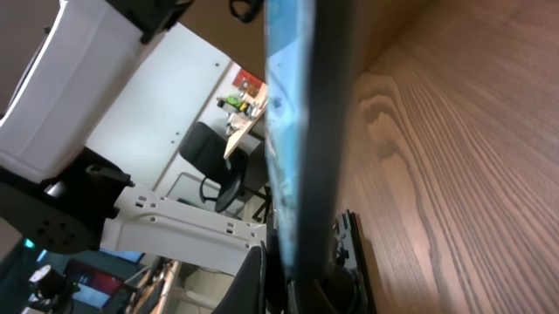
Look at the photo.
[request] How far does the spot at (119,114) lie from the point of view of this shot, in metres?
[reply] 2.524 metres or so.
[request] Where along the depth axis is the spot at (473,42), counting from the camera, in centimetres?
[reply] I'd say 47.2 centimetres.
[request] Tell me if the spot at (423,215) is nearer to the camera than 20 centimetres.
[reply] no
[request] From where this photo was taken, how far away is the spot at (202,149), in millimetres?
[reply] About 2494 millimetres.
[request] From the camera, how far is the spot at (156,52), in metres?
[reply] 2.221 metres from the camera.
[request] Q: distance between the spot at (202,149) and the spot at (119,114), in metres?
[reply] That's roughly 0.820 metres.
